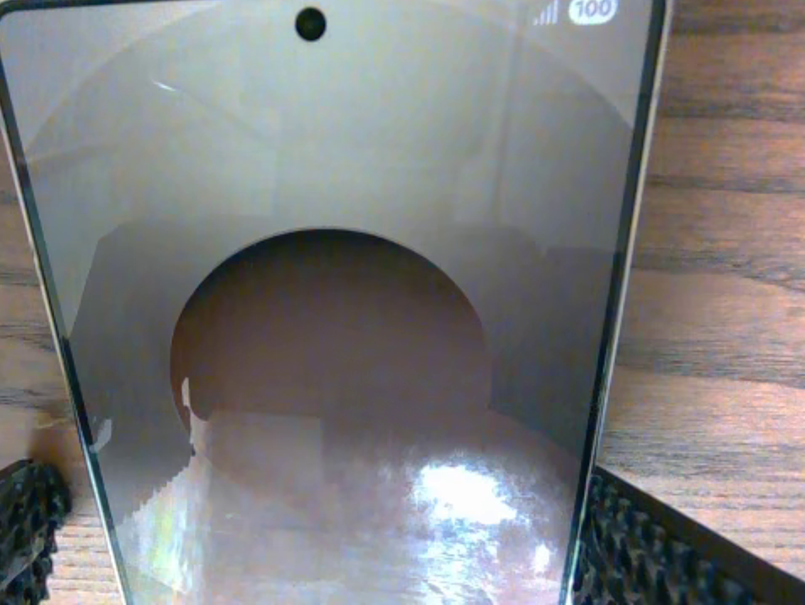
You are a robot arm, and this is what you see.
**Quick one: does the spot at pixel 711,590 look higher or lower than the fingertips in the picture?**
Lower.

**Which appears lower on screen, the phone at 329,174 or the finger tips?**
The finger tips.

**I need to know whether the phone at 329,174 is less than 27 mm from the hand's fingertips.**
No.

